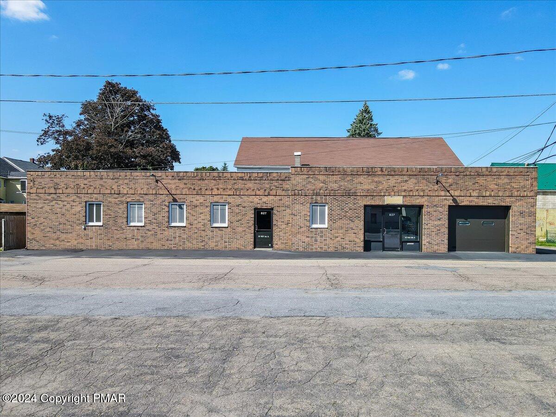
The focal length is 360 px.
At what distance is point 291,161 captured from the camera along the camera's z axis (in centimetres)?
2847

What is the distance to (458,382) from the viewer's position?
4.33 m

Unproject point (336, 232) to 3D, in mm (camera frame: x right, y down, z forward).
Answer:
(3059, 1280, 18688)

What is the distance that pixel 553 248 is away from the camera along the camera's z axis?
71.6ft

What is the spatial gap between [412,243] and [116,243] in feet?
52.0

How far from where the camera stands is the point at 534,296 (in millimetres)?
8633

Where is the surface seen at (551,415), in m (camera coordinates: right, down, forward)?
(2.82, 2.14, 3.66)

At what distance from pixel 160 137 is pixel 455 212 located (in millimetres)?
32783

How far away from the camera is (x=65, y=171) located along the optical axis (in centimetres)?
1912

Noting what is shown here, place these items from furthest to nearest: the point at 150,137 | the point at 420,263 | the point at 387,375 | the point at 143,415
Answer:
the point at 150,137, the point at 420,263, the point at 387,375, the point at 143,415

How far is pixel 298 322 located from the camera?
6.50 metres

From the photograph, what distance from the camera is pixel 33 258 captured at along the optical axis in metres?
15.8

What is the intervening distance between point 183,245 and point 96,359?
564 inches

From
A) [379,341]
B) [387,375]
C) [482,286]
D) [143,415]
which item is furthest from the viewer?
[482,286]

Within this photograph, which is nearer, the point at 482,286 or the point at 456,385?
the point at 456,385

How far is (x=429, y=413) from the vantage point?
145 inches

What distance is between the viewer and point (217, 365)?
15.7 feet

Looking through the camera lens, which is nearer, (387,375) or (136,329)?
(387,375)

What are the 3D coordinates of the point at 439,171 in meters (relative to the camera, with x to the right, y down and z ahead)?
(8.41, -1.92, 18.55)

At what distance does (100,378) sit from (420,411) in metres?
3.77

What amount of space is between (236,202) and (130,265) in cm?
689

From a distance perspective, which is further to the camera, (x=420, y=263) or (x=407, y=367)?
(x=420, y=263)

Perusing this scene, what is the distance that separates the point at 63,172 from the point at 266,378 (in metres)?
19.1
